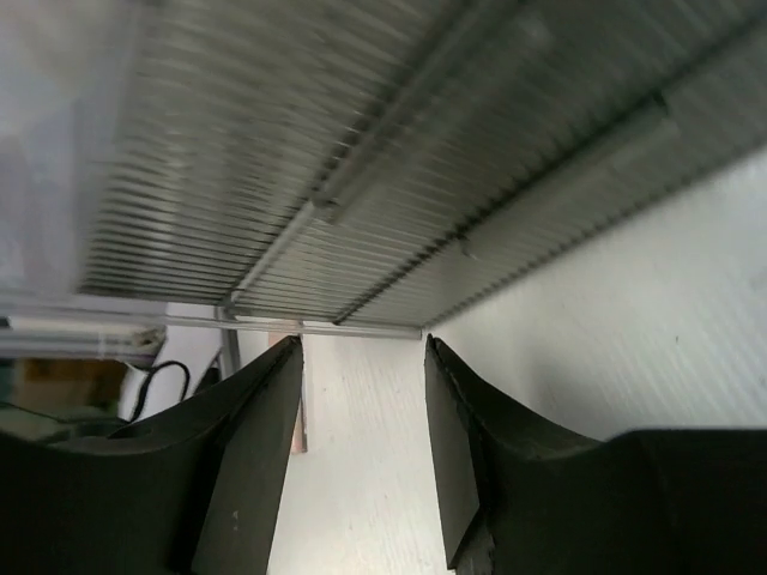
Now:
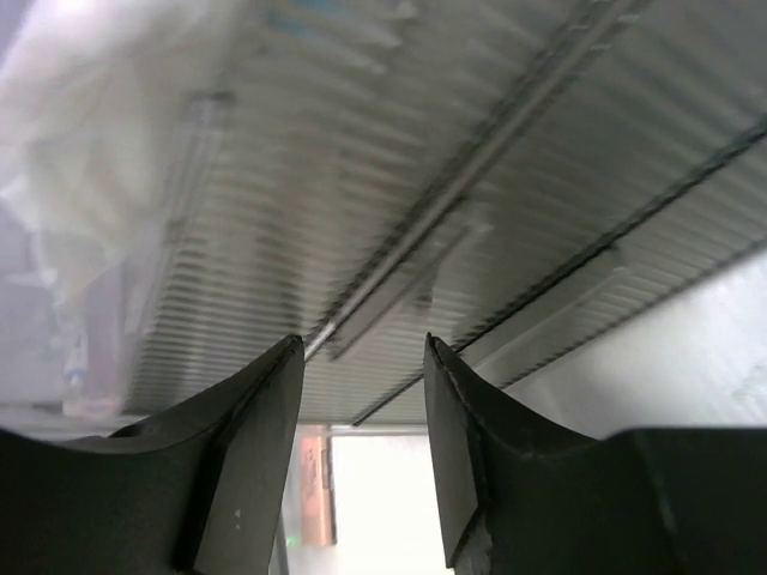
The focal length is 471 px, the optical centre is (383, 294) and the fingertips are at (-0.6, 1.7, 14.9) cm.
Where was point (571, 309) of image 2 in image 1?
[601, 180]
